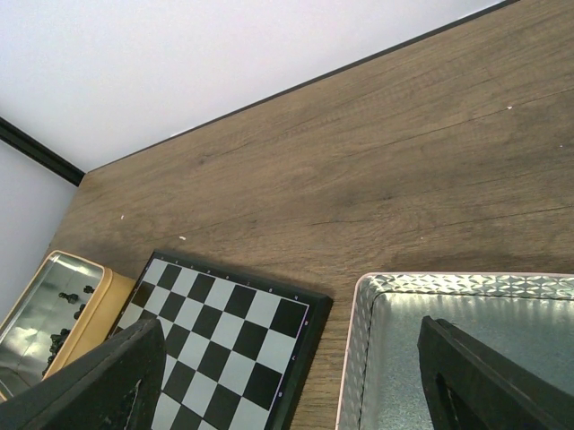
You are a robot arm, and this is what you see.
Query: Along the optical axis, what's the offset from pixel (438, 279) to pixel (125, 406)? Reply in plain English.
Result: Something like -18.2 cm.
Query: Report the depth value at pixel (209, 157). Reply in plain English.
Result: Pixel (209, 157) sits about 57.5 cm away.
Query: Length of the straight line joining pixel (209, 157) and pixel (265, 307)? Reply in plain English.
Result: Somewhere around 31.2 cm.
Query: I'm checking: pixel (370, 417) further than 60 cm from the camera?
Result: no
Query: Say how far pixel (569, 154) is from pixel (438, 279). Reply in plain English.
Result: My estimate is 16.7 cm.
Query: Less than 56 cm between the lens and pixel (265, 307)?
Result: yes
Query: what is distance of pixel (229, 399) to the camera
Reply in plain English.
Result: I'd estimate 31.7 cm.
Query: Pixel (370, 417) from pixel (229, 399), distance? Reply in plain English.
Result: Roughly 12.8 cm in a straight line.
